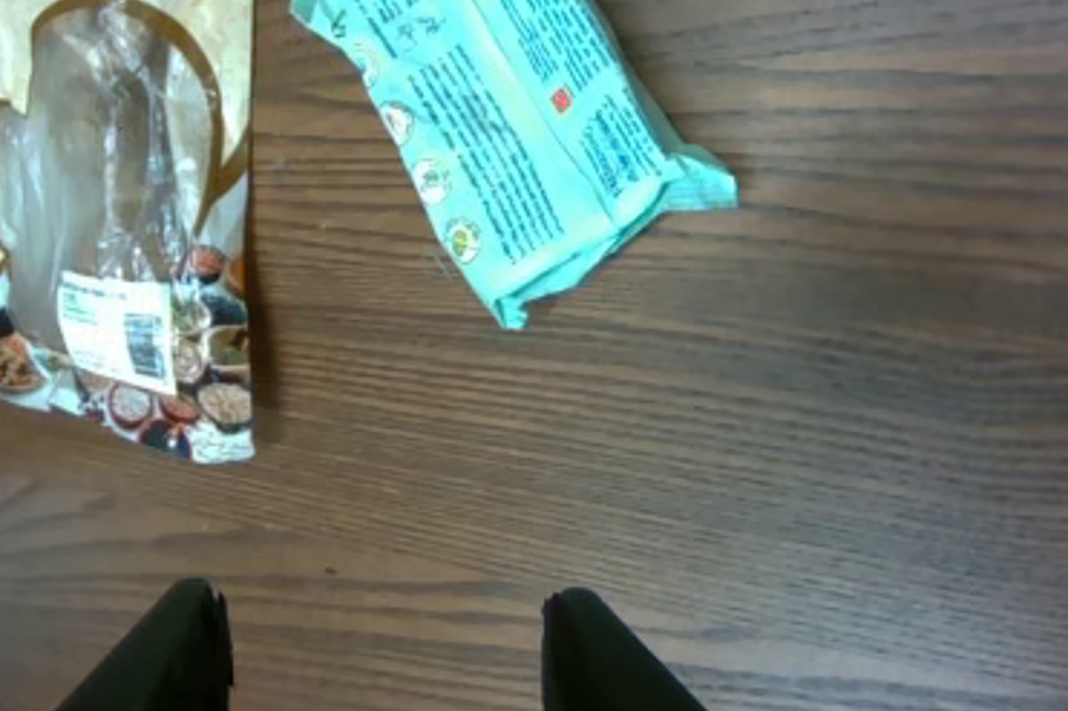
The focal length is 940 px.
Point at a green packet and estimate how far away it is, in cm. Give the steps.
Position in the image: (548, 159)
Edge pixels: (397, 146), (598, 10)
Size in pixels = √((598 - 397)² + (146 - 10)²) = 243 px
True size ≈ 6.4 cm
Distance = focal length · true size / size in pixels = 940 · 6.4 / 243 = 24.8 cm
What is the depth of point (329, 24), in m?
0.262
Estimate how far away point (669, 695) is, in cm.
6.9
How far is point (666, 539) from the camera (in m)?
0.280
